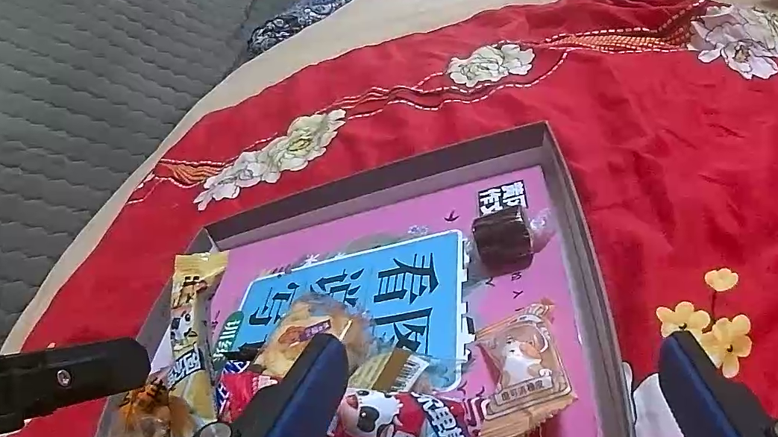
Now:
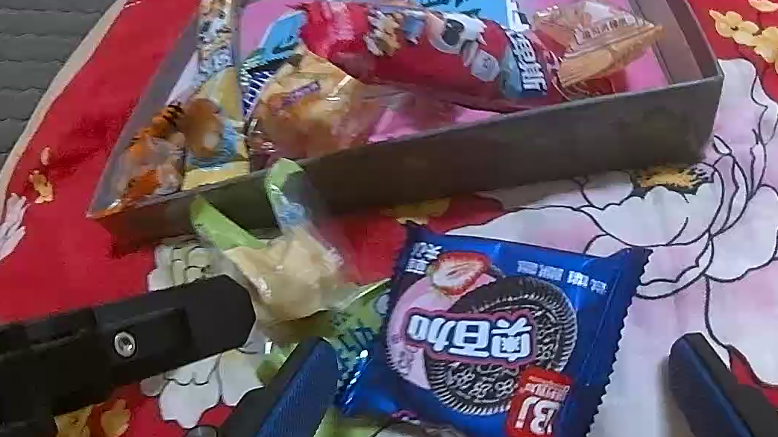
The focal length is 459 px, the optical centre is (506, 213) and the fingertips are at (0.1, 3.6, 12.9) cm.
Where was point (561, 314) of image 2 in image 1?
out of view
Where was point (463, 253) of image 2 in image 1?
out of view
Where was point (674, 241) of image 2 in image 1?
out of view
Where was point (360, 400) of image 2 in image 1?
out of view
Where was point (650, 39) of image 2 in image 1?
[566, 404]
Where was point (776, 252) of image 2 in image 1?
out of view
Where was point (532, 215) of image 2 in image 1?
out of view
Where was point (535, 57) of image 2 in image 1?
[455, 422]
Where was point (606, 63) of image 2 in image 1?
[525, 427]
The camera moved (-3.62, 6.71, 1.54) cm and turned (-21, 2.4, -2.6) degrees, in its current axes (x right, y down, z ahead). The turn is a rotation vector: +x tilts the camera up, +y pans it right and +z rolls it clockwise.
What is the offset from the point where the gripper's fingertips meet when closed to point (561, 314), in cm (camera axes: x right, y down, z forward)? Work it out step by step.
Same point in image 1: out of view, so can't triangulate
Estimated depth ≈ 11.4 cm
Right of the camera = (x − centre x) × depth / focal length = (561 − 506) × 11.4 / 459 = 1.4 cm
Down from the camera = (y − centre y) × depth / focal length = (314 − 213) × 11.4 / 459 = 2.5 cm
Offset = (right, down, depth) − fingertips = (1.4, 2.5, 11.4) − (0.1, 3.6, 12.9) = (1.3, -1.1, -1.5) cm
Would closing now pinch that exact spot? maybe
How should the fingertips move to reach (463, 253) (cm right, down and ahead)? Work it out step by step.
Same point in image 1: out of view, so can't triangulate
Estimated depth ≈ 12.6 cm
Right of the camera = (x − centre x) × depth / focal length = (463 − 506) × 12.6 / 459 = -1.2 cm
Down from the camera = (y − centre y) × depth / focal length = (253 − 213) × 12.6 / 459 = 1.1 cm
Offset = (right, down, depth) − fingertips = (-1.2, 1.1, 12.6) − (0.1, 3.6, 12.9) = (-1.3, -2.5, -0.3) cm
Would closing now pinch that exact spot? no
